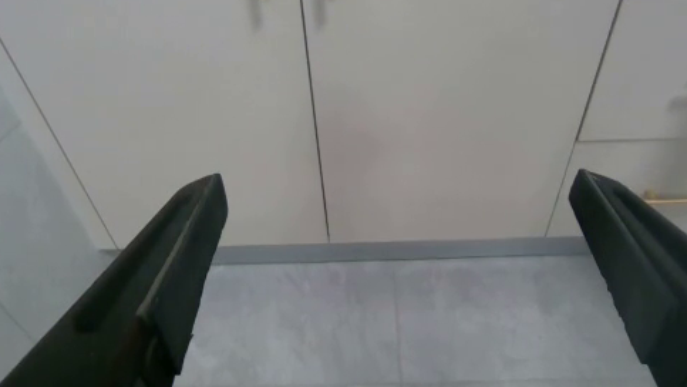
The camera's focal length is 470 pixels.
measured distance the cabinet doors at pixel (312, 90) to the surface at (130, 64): 9.9 inches.
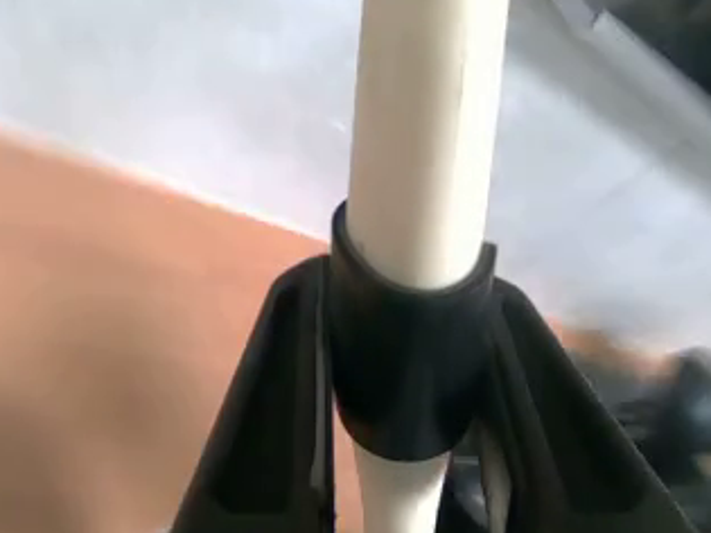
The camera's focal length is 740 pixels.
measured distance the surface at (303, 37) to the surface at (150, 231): 8.5 inches.
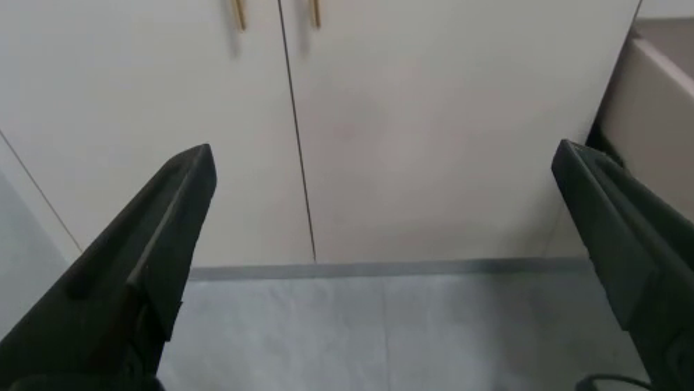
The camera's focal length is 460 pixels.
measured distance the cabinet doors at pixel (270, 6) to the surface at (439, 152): 12.0 inches.
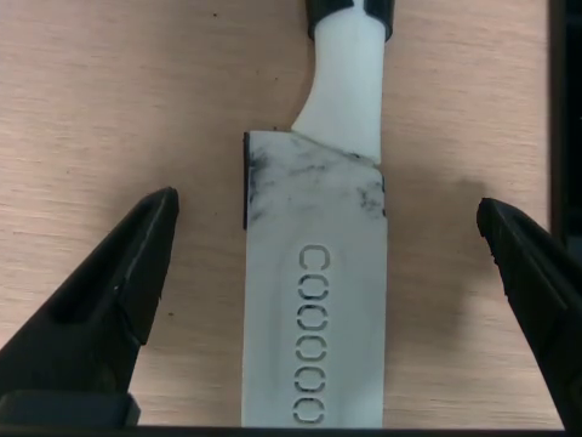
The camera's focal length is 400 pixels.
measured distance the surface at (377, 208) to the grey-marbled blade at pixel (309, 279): 1.2 inches.
